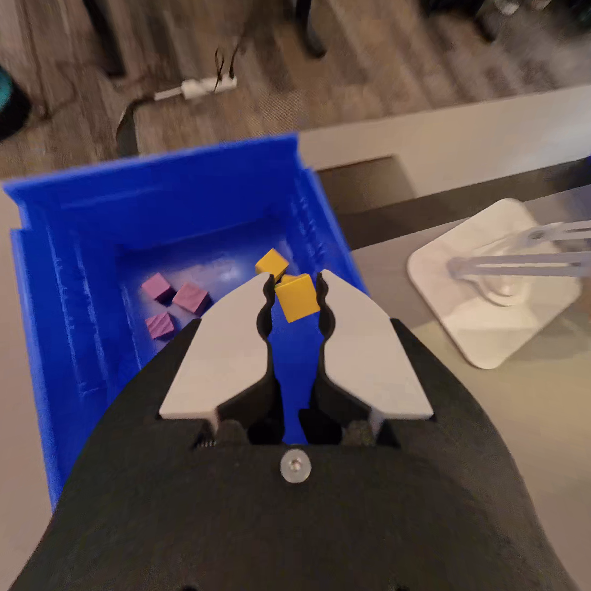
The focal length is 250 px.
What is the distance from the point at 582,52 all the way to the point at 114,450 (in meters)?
3.369

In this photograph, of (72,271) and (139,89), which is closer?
(72,271)

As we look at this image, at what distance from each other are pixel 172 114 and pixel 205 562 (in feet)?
5.043

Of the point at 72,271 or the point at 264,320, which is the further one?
the point at 72,271

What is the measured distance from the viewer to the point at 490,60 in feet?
5.394

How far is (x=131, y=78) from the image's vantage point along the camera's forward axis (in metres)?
1.170

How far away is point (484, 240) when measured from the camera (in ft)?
1.117

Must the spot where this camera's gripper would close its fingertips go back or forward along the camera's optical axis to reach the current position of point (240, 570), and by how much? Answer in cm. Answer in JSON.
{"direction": "back", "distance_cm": 10.6}

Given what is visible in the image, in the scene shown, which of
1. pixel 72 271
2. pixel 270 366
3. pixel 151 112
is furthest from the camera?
pixel 151 112

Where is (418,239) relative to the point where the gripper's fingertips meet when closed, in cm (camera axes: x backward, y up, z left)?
(-18.6, 6.4, -16.3)

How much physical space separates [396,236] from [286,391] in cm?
23.7

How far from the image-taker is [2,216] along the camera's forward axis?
257mm

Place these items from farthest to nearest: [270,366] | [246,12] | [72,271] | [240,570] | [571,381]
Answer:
[246,12] → [571,381] → [72,271] → [270,366] → [240,570]

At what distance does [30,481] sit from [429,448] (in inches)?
12.57

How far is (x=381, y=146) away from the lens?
14.16 inches

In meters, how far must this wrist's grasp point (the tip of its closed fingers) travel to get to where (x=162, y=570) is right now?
0.119

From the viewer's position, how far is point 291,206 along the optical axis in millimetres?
252

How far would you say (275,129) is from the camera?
1.235m

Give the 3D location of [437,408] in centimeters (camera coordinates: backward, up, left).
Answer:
(-6.3, -2.9, -3.6)

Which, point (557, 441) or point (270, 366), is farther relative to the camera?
point (557, 441)

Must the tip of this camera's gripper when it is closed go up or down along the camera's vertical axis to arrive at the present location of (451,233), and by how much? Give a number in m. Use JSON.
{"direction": "up", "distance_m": 0.073}

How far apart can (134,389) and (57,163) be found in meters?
1.443

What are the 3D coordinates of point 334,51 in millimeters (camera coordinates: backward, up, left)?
(-1435, 1412, -224)

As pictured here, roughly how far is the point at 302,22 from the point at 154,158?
6.189 feet

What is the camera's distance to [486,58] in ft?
5.389

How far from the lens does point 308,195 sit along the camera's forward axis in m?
0.217

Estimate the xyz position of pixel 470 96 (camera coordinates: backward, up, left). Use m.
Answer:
(-1.526, 1.223, -1.079)
